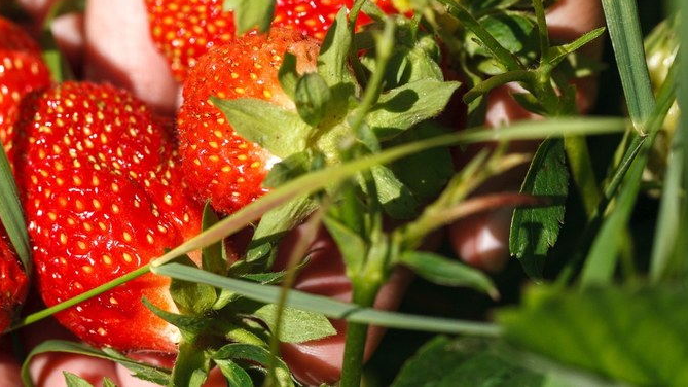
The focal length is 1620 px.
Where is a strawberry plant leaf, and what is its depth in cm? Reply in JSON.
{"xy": [545, 215], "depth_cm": 26.3}
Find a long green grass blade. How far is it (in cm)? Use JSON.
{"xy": [328, 305], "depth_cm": 22.9}
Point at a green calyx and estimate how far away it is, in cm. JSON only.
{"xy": [357, 109], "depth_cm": 25.2}
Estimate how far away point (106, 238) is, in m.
0.279
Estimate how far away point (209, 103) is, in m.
0.278
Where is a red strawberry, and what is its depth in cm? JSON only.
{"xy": [103, 211], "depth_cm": 28.0}
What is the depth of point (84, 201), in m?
0.282
